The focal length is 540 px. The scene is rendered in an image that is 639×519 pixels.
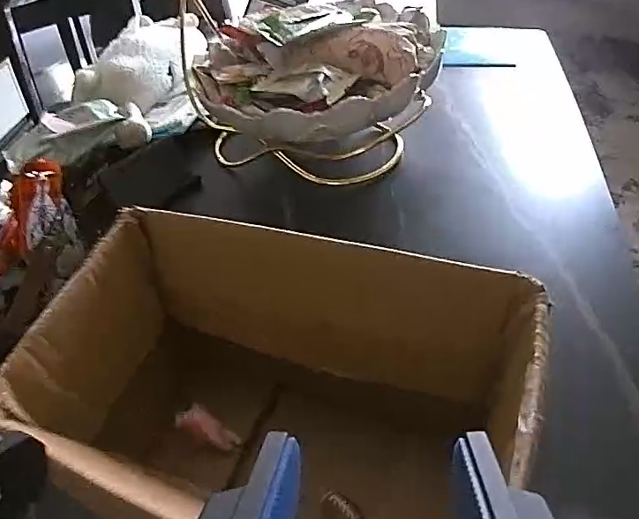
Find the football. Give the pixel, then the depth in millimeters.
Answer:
[342, 512], 291 millimeters

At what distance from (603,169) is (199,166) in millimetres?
1020

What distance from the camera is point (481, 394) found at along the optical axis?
260 millimetres

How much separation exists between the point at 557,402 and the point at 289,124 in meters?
0.332

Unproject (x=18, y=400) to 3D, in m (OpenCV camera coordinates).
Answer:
(-0.151, 0.066, 0.234)

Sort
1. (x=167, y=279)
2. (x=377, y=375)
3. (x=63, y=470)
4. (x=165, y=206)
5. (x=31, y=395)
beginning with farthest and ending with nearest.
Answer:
1. (x=165, y=206)
2. (x=167, y=279)
3. (x=377, y=375)
4. (x=31, y=395)
5. (x=63, y=470)

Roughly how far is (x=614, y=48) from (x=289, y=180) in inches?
65.00

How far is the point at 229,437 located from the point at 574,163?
1.492 feet

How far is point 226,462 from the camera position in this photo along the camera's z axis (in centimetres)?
33.0

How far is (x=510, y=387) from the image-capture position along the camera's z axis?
0.218 meters

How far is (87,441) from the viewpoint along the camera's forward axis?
10.82 inches

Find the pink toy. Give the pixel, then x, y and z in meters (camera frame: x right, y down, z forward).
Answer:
[209, 425], at (-0.075, 0.110, 0.346)

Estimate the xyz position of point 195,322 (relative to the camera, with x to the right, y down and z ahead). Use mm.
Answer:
(-77, 38, 329)

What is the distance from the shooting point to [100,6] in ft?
6.024

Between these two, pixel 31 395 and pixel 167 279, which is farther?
pixel 167 279

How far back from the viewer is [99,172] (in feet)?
1.884

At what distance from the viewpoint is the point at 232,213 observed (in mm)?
557

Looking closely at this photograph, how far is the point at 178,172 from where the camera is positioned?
23.83 inches

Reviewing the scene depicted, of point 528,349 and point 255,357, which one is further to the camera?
point 255,357
